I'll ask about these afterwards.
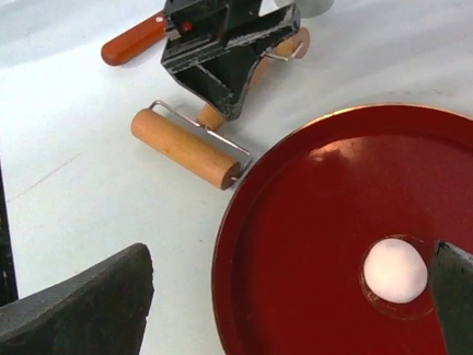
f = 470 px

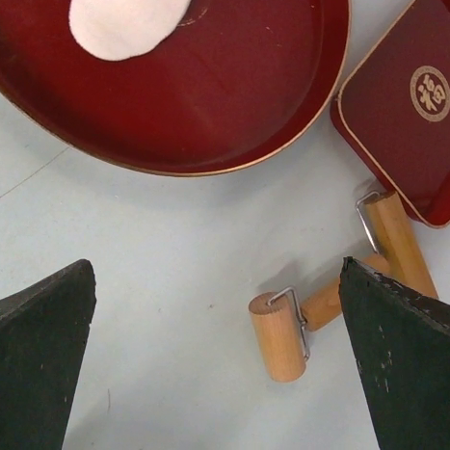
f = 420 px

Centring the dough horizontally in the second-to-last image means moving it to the left.
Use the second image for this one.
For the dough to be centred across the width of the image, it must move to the right.
